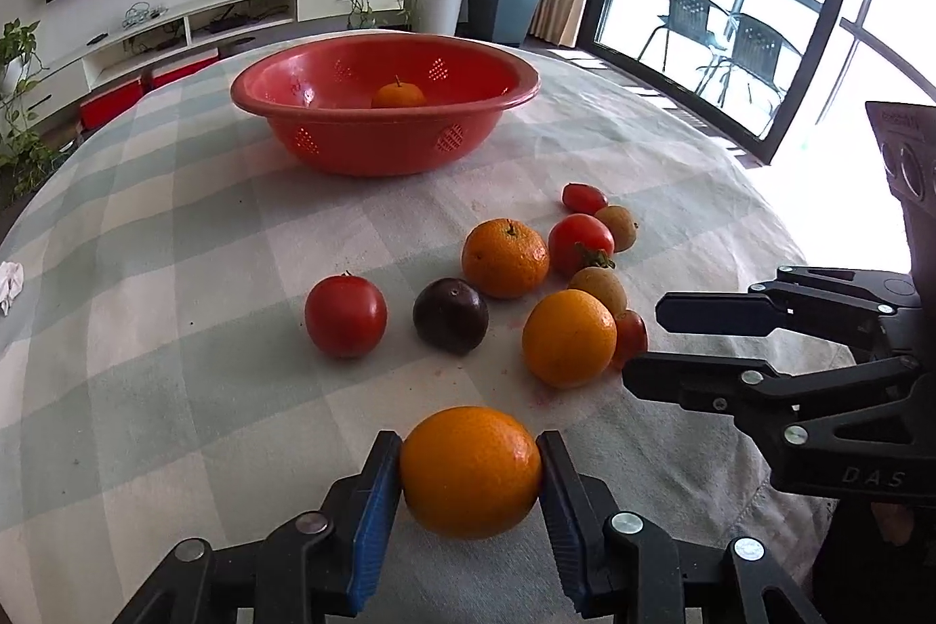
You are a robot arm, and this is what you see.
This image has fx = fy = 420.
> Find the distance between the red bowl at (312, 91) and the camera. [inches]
10.4
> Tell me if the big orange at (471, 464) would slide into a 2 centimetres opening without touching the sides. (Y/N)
N
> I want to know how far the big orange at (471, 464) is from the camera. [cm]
9.7
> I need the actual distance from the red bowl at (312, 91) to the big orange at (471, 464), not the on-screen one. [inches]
11.8
